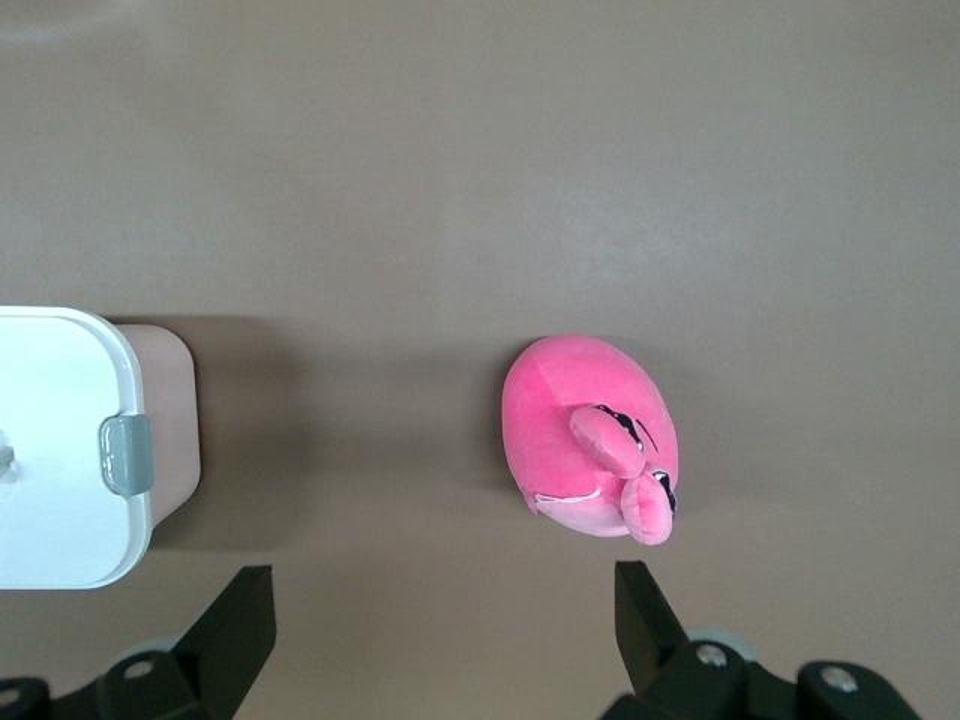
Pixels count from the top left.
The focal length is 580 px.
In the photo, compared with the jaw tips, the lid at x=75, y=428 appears higher.
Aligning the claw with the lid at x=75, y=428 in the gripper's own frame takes 312 mm left and 27 mm down.
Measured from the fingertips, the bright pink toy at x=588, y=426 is 257 mm away.
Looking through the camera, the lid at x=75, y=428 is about 459 mm away.
